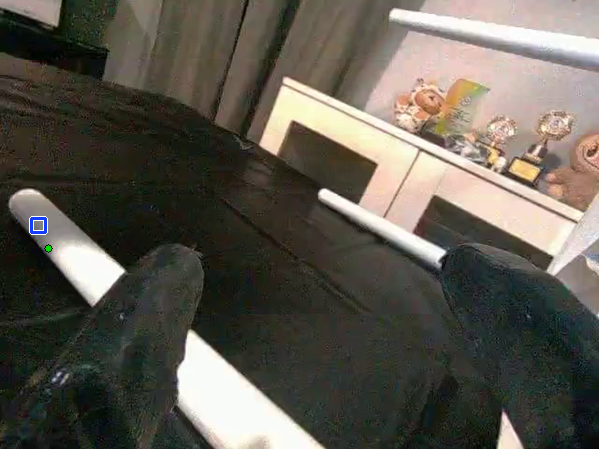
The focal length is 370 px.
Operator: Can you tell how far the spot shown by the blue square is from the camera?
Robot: 25.3cm
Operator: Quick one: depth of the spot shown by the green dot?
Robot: 24.3cm
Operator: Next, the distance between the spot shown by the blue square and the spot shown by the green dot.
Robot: 2.3cm
